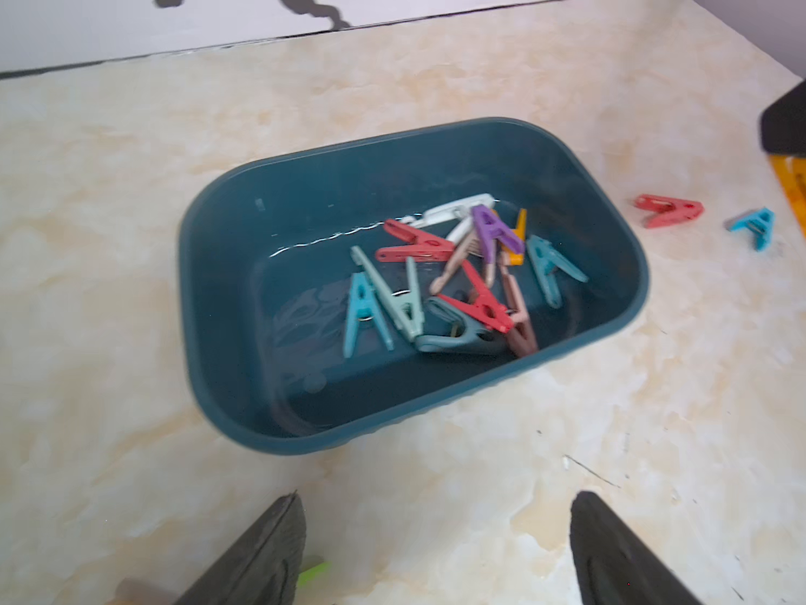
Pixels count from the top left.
Considering only down and up in the image, which one brings the gripper closer to the dark teal storage box seen at (274, 224)?
=> up
For the red clothespin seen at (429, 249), the stationary target, which direction must the dark teal storage box seen at (274, 224) be moved horizontally in the image?
=> right
